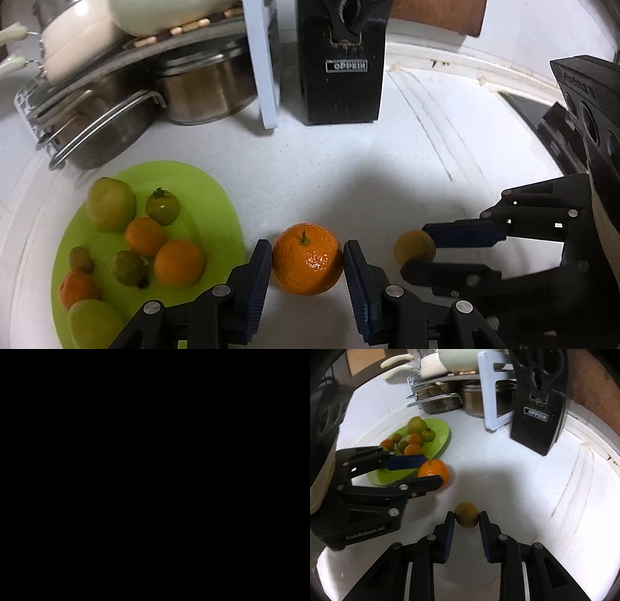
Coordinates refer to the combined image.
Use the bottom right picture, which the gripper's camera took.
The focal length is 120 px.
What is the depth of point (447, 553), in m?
0.07
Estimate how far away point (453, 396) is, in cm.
26.6
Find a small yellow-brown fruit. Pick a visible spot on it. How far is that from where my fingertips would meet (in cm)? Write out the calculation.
Where the fingertips would meet: at (467, 515), depth: about 12.9 cm
Small yellow-brown fruit: at (467, 517), depth: about 11.0 cm
Forward = object depth - fingertip depth = 11.0 - 12.9 = -1.9 cm
Right of the fingertips: about -0.1 cm
Down from the fingertips: about -0.3 cm
Straight-line distance = sqrt(forward^2 + right^2 + down^2) = sqrt((-1.9)^2 + (-0.1)^2 + (-0.3)^2) = 1.9 cm
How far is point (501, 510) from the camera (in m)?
0.14
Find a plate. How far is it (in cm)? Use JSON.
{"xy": [442, 430], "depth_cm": 23.7}
